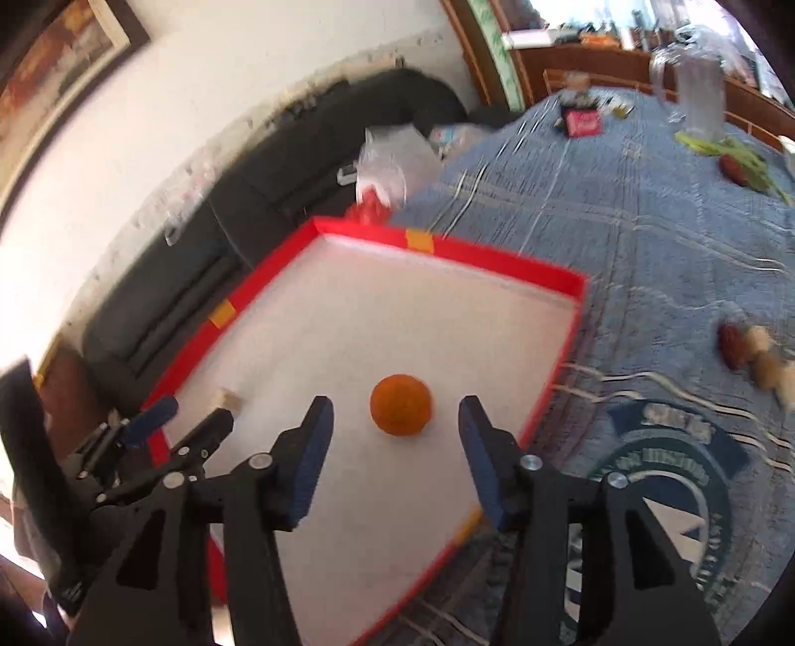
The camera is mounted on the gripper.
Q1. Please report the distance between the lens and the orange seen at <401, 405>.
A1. 141 millimetres

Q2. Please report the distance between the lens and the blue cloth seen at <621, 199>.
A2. 197 millimetres

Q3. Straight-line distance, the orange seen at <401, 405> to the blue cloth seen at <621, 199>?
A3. 255 millimetres

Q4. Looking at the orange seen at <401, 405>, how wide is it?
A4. 31 millimetres

